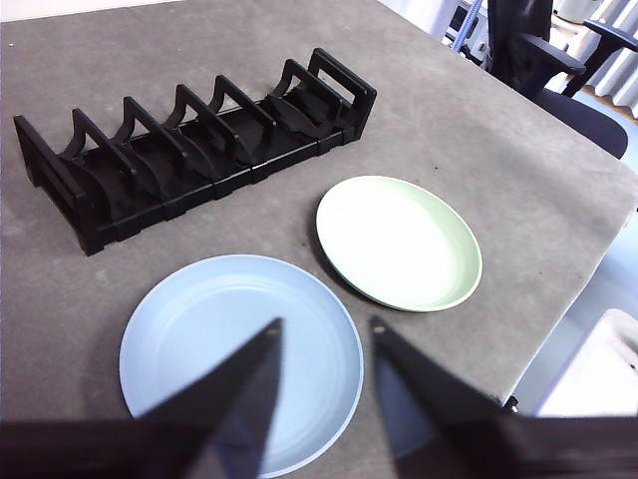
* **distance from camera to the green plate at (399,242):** 54.3cm
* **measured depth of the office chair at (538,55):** 133.3cm
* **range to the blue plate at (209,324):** 40.9cm
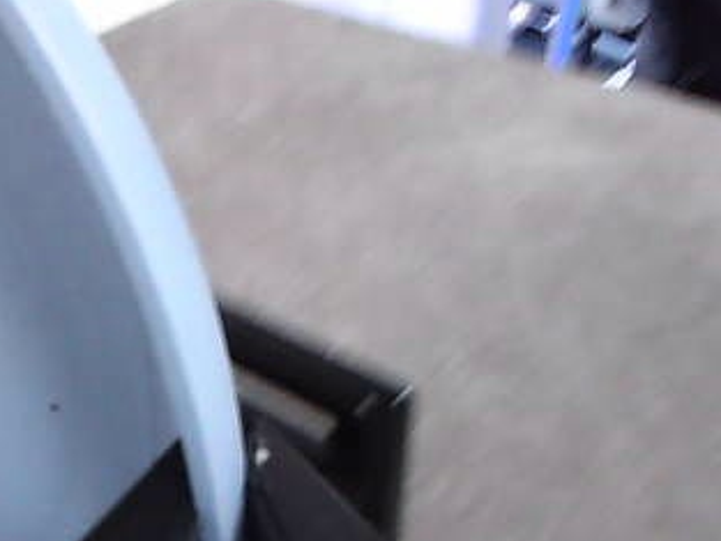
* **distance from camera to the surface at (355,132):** 66.9cm
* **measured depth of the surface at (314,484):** 11.2cm
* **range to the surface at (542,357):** 49.7cm
